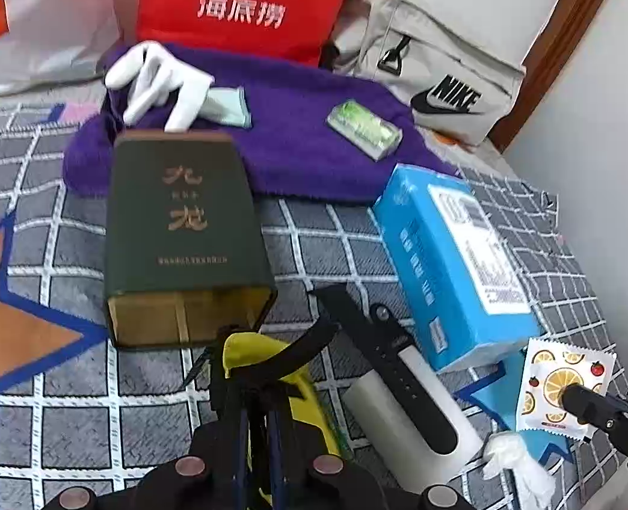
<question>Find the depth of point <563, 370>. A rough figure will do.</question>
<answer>It's about 19 cm away.</answer>
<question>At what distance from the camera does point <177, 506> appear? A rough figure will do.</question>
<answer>Depth: 5 cm.</answer>
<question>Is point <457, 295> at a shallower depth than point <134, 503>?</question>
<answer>no</answer>
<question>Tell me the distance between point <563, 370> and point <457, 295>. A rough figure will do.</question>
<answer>Estimated: 9 cm.</answer>
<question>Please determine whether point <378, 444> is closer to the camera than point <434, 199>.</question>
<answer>yes</answer>
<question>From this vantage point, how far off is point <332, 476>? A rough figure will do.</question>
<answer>The depth is 7 cm.</answer>
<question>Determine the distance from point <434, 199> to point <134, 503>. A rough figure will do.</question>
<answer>Roughly 27 cm.</answer>
